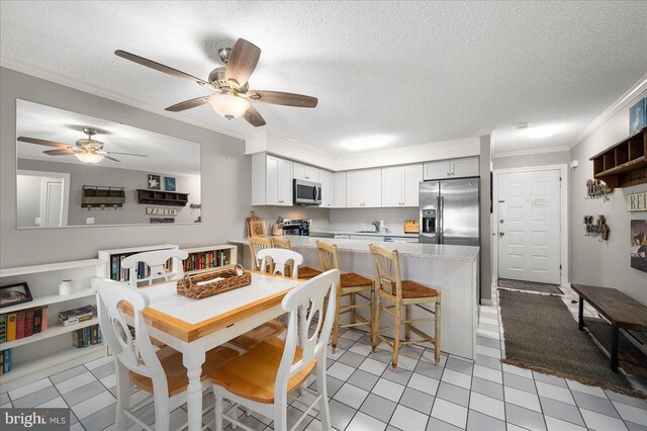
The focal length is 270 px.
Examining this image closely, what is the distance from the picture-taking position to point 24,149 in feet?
7.19

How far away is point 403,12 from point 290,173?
3023mm

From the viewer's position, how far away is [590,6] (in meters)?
1.50

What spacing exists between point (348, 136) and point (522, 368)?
126 inches

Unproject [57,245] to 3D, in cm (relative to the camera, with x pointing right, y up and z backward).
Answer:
(-232, -26, -235)

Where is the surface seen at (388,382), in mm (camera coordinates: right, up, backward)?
(478, -1226, -1979)

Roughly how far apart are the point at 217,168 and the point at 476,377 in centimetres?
357

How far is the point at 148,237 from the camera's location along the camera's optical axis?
296cm

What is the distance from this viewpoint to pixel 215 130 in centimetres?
360

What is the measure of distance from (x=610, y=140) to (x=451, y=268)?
8.31 ft

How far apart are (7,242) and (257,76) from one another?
2.36 metres

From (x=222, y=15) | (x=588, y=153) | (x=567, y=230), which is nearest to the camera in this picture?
(x=222, y=15)

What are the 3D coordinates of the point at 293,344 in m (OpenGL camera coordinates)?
(-0.13, -0.54, -1.14)

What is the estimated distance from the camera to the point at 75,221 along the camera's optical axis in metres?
2.45

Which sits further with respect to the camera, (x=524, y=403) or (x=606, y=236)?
(x=606, y=236)

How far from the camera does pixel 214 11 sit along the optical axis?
61.4 inches

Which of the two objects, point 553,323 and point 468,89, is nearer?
point 468,89

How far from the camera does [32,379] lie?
6.75 feet

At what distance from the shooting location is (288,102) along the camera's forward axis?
202 cm

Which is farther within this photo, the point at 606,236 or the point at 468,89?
the point at 606,236

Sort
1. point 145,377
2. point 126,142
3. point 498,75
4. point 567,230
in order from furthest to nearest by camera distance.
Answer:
point 567,230 > point 126,142 > point 498,75 > point 145,377

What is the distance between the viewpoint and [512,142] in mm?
4215

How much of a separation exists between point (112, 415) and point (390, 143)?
4.23 m
